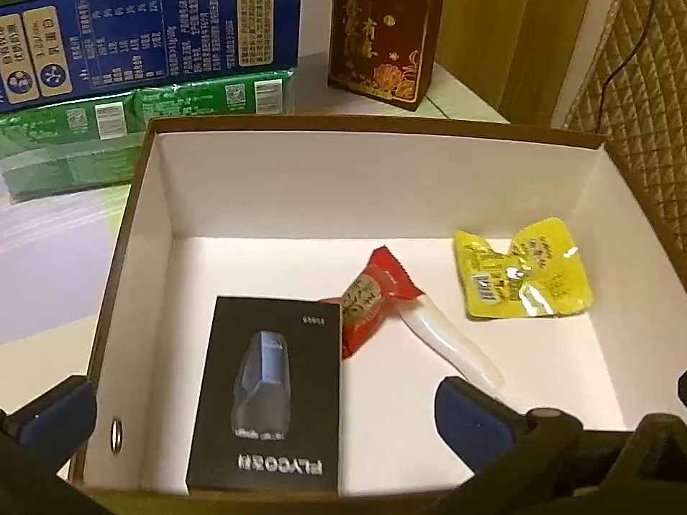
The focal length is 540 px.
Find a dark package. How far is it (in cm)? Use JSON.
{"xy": [270, 389], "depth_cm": 29.5}
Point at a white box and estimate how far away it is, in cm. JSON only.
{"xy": [282, 204], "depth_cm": 39.7}
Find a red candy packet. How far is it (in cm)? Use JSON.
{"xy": [370, 298], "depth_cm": 35.7}
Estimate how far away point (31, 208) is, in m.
0.47
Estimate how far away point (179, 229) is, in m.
0.41
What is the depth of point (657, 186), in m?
0.75
